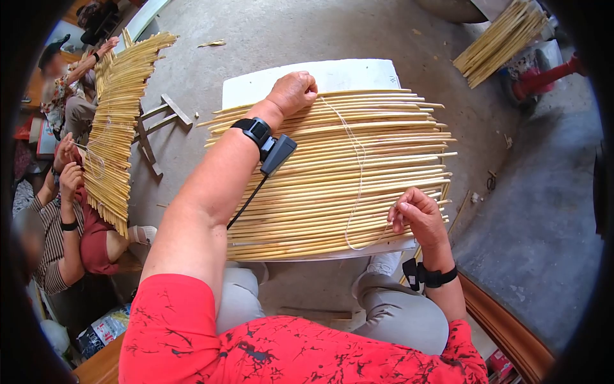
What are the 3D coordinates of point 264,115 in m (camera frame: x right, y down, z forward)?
(-0.067, -0.113, 0.280)

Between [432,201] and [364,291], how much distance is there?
0.345 m

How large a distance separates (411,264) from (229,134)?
0.404 meters

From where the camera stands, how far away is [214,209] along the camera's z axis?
21.5 centimetres

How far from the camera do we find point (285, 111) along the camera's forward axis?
12.03 inches

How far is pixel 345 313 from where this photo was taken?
647 millimetres

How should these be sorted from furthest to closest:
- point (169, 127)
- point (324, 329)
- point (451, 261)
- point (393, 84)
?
point (169, 127)
point (393, 84)
point (451, 261)
point (324, 329)

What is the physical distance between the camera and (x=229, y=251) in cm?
40.8

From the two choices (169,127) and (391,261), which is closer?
(391,261)

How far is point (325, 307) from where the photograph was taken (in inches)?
25.72

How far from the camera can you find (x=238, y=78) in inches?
15.23

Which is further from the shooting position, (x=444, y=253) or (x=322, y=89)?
(x=322, y=89)

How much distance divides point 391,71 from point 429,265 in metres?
0.411

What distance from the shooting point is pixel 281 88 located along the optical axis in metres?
0.299

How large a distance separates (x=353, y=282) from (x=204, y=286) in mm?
590

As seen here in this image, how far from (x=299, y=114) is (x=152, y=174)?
0.713 meters

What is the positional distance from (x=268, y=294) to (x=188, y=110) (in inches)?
31.79

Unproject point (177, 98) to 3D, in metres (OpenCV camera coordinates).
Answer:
(-0.581, -0.405, 0.659)

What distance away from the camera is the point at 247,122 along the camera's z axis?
0.876ft

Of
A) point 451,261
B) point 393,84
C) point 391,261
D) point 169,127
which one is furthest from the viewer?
point 169,127

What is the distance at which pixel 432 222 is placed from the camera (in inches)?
10.69

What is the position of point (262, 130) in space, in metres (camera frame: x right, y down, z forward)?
(-0.067, -0.087, 0.272)

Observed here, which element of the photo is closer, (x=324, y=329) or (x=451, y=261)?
(x=324, y=329)
